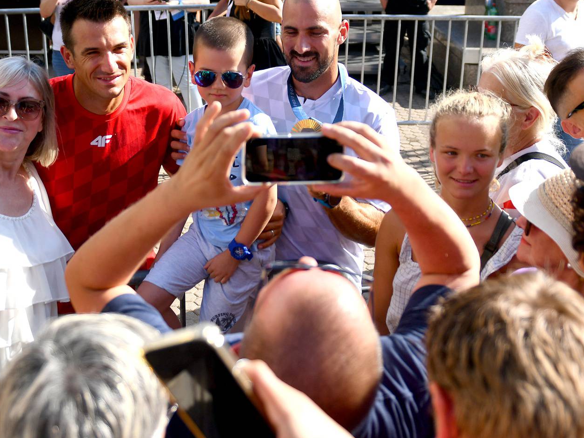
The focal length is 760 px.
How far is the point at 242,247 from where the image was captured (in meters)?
3.23

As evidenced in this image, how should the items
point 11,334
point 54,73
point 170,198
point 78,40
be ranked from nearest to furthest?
point 170,198 → point 11,334 → point 78,40 → point 54,73

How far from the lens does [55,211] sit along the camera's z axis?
330cm

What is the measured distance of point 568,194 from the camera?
2.18 m

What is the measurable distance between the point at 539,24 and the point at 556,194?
466 centimetres

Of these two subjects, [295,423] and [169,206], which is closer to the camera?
[295,423]

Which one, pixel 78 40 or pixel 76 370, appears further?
pixel 78 40

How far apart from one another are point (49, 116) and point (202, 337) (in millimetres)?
2169

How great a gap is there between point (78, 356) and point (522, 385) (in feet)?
2.54

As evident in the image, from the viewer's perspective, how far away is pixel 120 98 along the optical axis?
11.4ft

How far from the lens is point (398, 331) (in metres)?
1.91

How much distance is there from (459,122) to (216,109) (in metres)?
1.57

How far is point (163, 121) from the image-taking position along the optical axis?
141 inches

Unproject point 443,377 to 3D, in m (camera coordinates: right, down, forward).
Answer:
(0.28, 0.29, 1.42)

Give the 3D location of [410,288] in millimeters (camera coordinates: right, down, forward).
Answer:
(432, 252, 2798)

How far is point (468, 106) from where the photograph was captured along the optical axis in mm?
3061

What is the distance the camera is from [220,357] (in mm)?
1249

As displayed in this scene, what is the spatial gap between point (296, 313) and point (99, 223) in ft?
7.02

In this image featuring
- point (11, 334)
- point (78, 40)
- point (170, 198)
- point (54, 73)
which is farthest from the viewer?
point (54, 73)

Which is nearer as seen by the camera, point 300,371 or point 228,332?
point 300,371

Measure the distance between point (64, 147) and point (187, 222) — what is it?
297 centimetres

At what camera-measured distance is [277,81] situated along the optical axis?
12.4ft

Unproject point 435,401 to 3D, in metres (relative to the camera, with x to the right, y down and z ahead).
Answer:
(0.27, 0.34, 1.44)
